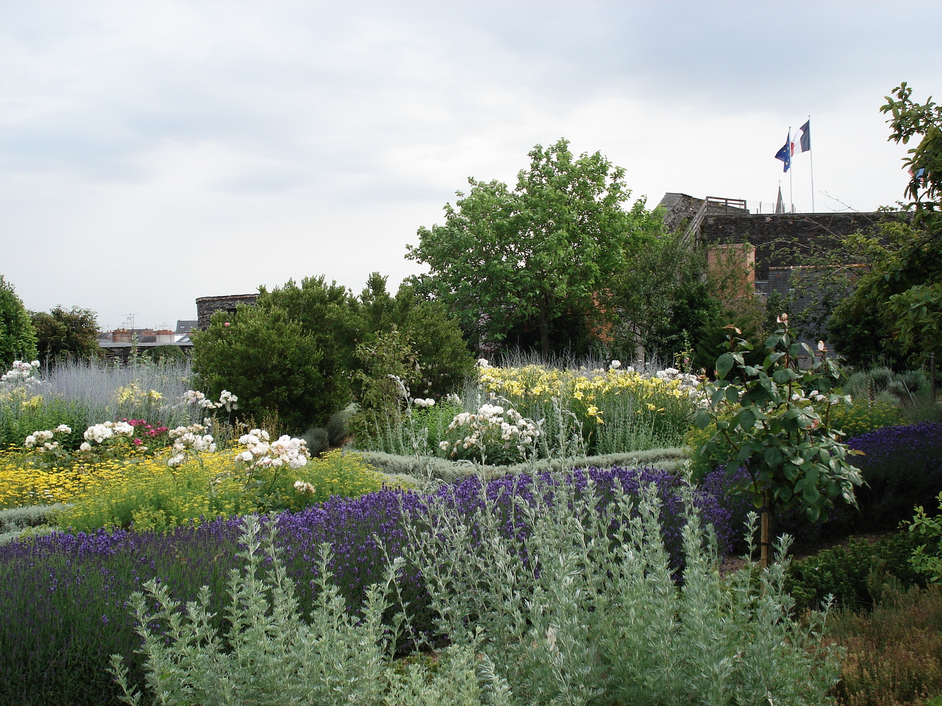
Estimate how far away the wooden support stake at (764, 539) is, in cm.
363.9
